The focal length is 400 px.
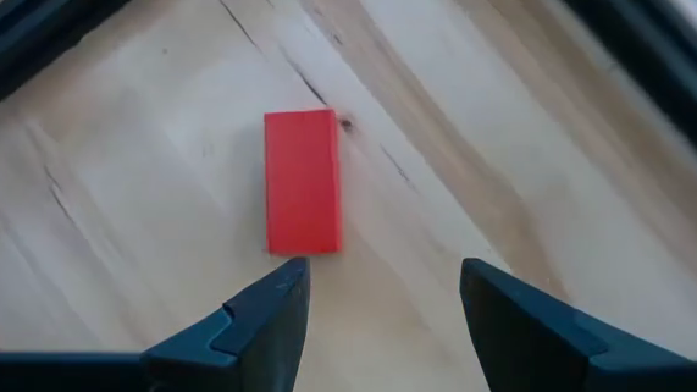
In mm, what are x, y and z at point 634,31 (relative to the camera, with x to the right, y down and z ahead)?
(118, -68, 161)

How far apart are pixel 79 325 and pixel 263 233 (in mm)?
97

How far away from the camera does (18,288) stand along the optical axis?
0.617 feet

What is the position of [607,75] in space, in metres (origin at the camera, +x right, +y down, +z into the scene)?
(0.116, -0.054, 0.175)

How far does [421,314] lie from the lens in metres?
0.172

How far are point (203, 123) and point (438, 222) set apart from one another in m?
0.118

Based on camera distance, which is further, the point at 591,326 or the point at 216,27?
the point at 216,27

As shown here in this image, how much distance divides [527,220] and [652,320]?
0.221 ft

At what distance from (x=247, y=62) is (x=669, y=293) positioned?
0.215m

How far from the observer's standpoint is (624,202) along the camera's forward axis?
169 millimetres

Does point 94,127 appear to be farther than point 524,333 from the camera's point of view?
Yes

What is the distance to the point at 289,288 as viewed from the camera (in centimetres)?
8.4

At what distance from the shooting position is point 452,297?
0.562ft

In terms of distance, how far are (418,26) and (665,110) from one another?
0.377 feet

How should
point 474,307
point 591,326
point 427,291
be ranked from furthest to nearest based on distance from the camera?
point 427,291, point 474,307, point 591,326

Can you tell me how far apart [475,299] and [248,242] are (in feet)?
0.382

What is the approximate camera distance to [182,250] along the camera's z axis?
18.3cm

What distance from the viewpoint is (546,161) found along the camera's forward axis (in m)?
0.173

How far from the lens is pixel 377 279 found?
0.573 feet

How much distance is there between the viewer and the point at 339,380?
17.2 cm

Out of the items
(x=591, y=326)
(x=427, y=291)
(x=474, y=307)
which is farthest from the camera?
(x=427, y=291)

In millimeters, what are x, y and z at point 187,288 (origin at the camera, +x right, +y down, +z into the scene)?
(-74, 43, 182)

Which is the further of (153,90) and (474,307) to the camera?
(153,90)
